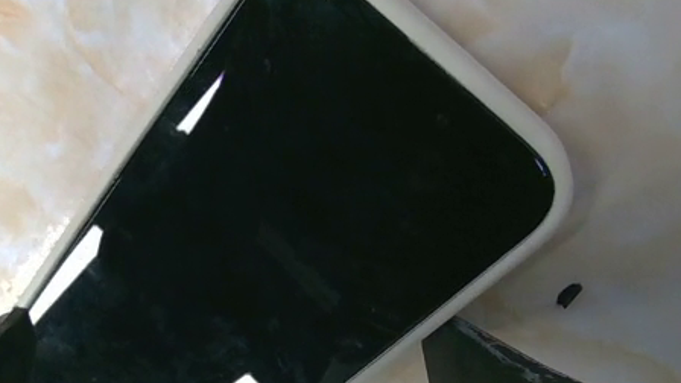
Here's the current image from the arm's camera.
The range from the camera to the phone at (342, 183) is 13.2 cm.
Relative to the gripper, the phone is on the right.
